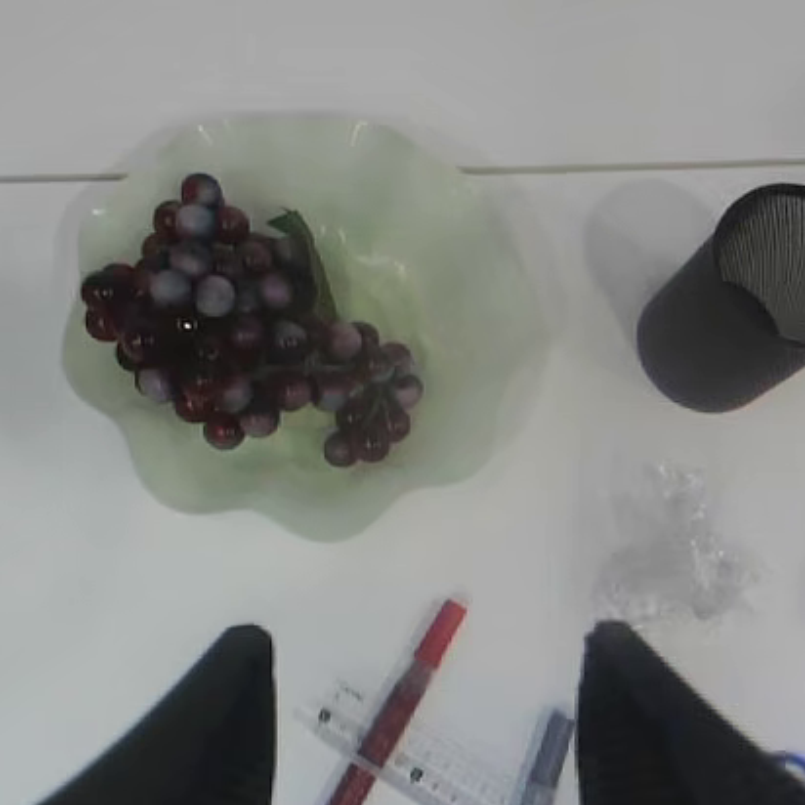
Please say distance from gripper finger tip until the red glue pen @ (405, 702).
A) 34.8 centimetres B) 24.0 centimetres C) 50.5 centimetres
A) 34.8 centimetres
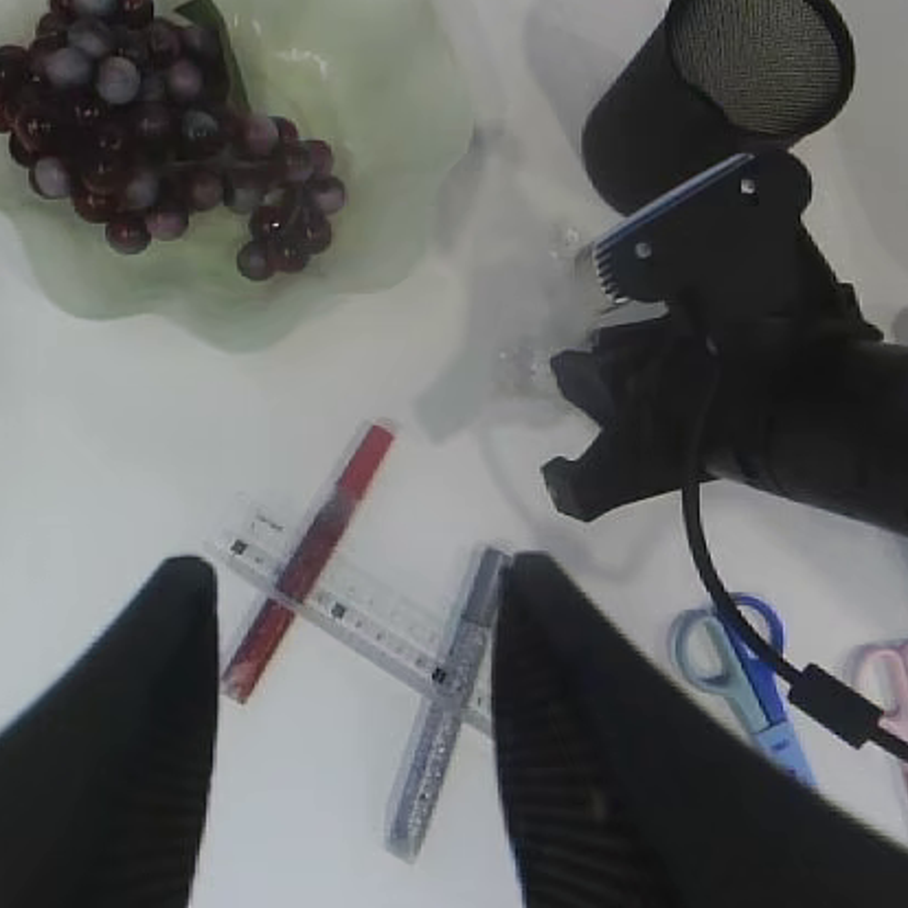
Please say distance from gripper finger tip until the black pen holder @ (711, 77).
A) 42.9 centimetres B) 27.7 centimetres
A) 42.9 centimetres
